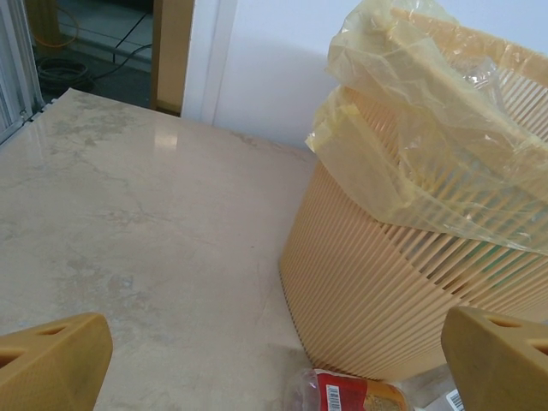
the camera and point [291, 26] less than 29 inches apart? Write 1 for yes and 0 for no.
1
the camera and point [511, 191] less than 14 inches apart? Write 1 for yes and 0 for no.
1
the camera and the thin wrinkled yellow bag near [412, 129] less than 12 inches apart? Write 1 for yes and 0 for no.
1
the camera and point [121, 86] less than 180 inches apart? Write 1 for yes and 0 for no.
1
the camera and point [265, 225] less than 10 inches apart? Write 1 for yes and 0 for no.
0
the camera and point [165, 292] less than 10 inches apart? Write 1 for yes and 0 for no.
0
